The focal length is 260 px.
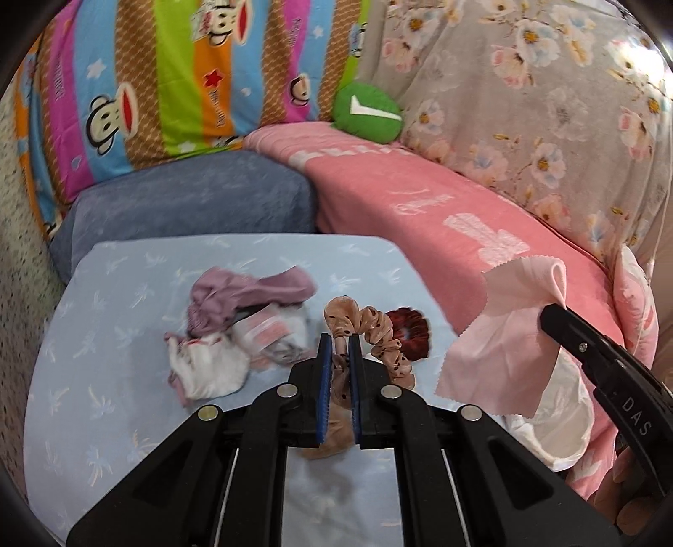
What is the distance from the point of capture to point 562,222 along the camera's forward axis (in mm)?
754

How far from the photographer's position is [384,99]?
1.060 meters

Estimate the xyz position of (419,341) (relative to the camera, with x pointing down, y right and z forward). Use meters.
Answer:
(0.088, 0.102, 0.323)

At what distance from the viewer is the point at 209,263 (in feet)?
1.266

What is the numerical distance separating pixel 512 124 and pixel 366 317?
1083 mm

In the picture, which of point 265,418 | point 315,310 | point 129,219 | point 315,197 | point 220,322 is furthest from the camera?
point 315,197

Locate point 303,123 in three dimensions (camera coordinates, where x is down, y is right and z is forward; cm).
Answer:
(-67.4, -17.3, 99.7)

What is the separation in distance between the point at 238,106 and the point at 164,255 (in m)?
0.686

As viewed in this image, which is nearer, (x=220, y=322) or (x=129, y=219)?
(x=220, y=322)

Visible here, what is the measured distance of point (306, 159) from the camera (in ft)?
2.433

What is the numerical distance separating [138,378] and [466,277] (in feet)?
1.872

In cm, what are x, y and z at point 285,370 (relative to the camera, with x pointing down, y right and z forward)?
(11.0, -6.6, 28.3)

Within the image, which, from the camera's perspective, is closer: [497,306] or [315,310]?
[497,306]

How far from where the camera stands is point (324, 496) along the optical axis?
0.588 feet

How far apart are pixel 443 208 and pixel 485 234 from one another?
131mm

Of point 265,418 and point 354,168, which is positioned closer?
point 265,418

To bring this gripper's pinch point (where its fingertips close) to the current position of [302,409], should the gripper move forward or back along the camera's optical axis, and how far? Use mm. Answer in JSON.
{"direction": "back", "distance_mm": 58}

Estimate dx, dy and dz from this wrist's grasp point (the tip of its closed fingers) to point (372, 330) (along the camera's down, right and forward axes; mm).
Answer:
(-4, 17, 12)

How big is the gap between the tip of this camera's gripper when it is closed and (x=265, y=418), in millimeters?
72

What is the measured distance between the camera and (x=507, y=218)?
0.723 m

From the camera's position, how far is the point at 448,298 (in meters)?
0.522

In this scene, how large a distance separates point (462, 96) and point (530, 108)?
302 millimetres

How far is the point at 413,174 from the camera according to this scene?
31.83 inches

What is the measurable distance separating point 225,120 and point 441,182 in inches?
32.05

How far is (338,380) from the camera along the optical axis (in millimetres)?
121

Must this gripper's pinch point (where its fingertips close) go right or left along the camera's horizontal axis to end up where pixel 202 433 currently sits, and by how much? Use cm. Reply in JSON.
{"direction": "left", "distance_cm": 3.8}

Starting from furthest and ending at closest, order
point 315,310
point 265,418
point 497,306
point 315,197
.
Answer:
1. point 315,197
2. point 315,310
3. point 497,306
4. point 265,418
